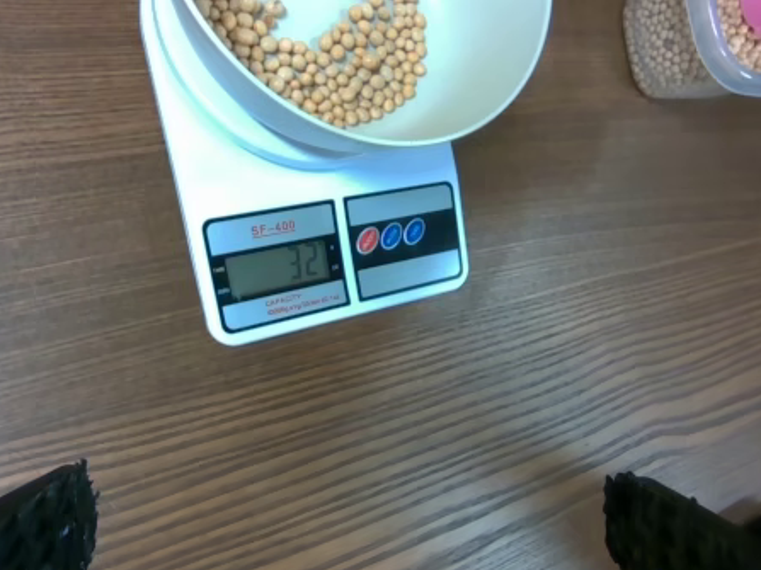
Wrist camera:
Left/right direction to push the bowl located at column 486, row 31 to the white scale located at column 326, row 232: left.
The bowl located at column 486, row 31, compared to the grey display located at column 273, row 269, appears on the right side in the image.
Looking at the image, the grey display is positioned relative to the bowl located at column 486, row 31 in this vertical direction: down.
Vertical direction in the photo, the bowl located at column 486, row 31 to the white scale located at column 326, row 232: down.
